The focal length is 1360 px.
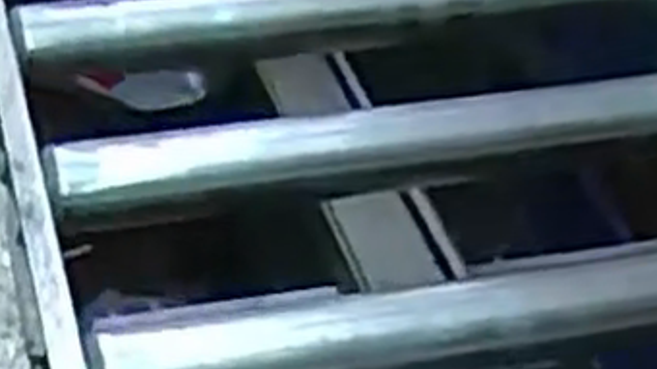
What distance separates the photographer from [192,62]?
2.974ft

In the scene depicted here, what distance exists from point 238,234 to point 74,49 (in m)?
0.180

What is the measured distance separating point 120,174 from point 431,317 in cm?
19.1

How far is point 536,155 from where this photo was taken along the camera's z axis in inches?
33.06

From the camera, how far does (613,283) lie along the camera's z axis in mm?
703

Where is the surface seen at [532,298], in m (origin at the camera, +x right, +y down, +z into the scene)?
(0.101, 0.057, 0.690)

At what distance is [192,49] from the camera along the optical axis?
2.942ft

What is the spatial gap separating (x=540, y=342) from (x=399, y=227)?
197 millimetres

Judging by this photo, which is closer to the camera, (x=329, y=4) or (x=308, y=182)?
(x=308, y=182)

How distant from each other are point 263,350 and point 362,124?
19.3 centimetres

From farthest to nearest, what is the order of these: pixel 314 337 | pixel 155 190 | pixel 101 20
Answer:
1. pixel 101 20
2. pixel 155 190
3. pixel 314 337

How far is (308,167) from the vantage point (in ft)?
2.567

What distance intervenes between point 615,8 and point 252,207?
37.8cm

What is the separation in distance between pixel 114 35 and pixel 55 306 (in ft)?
0.984

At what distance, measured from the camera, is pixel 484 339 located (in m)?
0.679

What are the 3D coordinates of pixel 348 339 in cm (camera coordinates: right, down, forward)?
(1.0, 7.4, 65.6)

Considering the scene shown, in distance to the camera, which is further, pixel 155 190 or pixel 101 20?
pixel 101 20

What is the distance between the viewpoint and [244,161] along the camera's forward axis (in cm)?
76.2

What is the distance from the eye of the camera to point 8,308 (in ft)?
2.011

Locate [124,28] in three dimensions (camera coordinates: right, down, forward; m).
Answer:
(-0.131, -0.101, 0.875)

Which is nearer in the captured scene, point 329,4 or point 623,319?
point 623,319

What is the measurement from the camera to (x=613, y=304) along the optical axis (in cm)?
70.1

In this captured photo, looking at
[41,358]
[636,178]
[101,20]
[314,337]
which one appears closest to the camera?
[41,358]
